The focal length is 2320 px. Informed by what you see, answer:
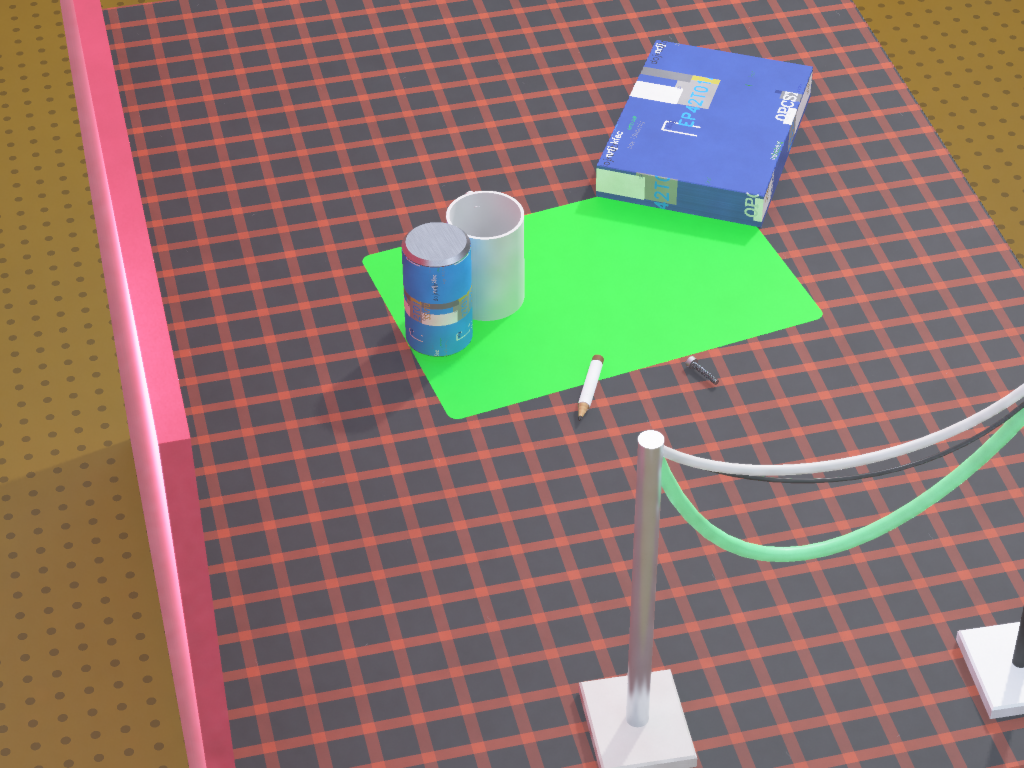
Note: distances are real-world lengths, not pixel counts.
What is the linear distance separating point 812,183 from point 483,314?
1.353 ft

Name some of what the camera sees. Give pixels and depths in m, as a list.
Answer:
- can (437, 289): 2.206 m
- box (705, 133): 2.467 m

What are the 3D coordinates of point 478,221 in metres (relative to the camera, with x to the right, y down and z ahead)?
(-0.033, -0.162, 2.316)

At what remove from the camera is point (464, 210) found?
229.9 centimetres

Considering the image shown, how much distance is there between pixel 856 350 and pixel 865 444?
132 mm

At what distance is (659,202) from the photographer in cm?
243.4

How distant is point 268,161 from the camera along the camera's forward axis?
2.504m

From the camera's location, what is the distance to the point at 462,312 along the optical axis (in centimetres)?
223.9

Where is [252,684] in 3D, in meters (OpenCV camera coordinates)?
(-0.220, 0.254, 1.965)

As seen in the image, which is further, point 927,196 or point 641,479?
point 927,196

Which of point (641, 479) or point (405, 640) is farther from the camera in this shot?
point (405, 640)

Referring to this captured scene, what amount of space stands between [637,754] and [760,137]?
818 mm

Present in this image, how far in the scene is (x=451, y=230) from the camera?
222.0 centimetres

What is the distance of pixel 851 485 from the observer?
2137 mm

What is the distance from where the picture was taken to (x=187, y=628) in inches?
60.41

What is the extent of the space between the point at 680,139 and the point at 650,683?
76.7 centimetres

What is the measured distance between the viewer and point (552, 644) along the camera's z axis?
1.997 m

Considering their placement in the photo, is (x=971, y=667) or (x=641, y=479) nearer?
(x=641, y=479)
